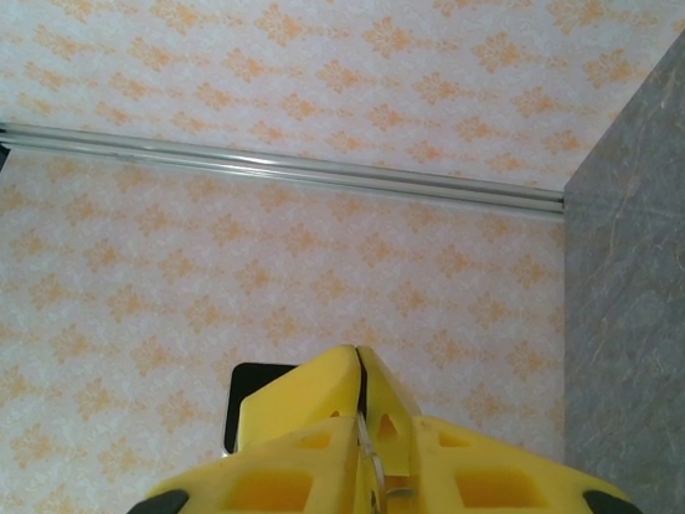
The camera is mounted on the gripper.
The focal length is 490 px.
[request] In the end effector's frame, what displacement reaches the spot near (370, 453)? Answer in a sentence.
[reply] The spot near (370, 453) is 3 mm to the left, 10 mm down and 5 mm forward.
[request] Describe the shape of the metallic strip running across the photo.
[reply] Long, straight and narrow
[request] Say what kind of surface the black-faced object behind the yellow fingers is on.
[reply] A pale surface with orange floral patterns
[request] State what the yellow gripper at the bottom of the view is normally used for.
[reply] It is used for grasping and holding objects.
